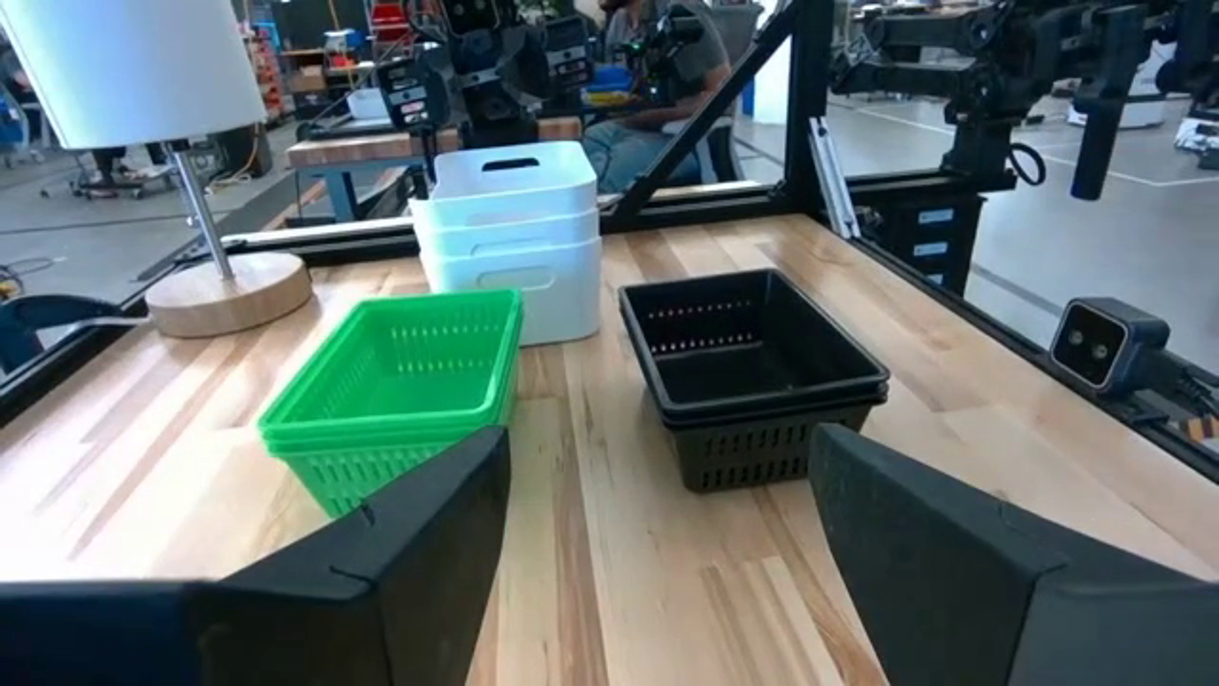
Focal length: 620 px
[request] In the camera view, which way is the black basket near (x=759, y=372) from the white basket near (x=553, y=273): left or right?
[reply] Right.
[request] Up or down in the image: which way must the white basket near (x=553, y=273) move to reach the green basket near (x=404, y=382)?
[reply] Down.
[request] Robot gripper fingers open to 6 inches: is the black basket near (x=759, y=372) too wide to fit between them? Reply YES or NO.
[reply] NO.
[request] To end up at the black basket near (x=759, y=372), should the green basket near (x=404, y=382) be nudged left or right?
[reply] Right.
